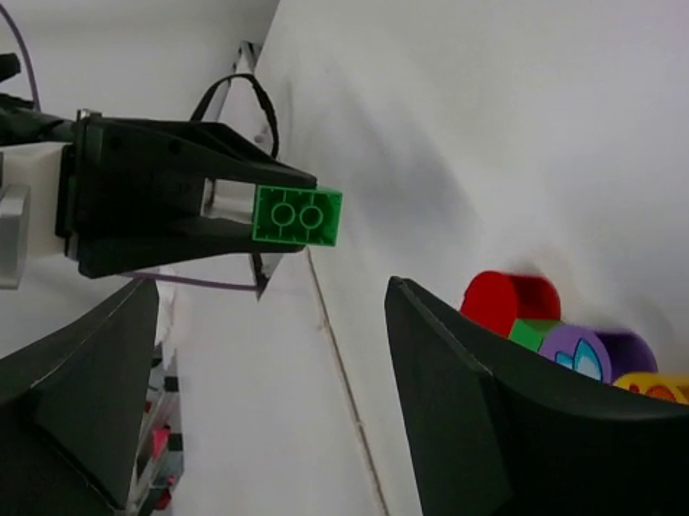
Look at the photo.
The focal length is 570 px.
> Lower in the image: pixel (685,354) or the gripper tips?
pixel (685,354)
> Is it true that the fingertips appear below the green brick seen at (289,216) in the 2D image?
yes
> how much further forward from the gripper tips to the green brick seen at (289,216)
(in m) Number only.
0.122
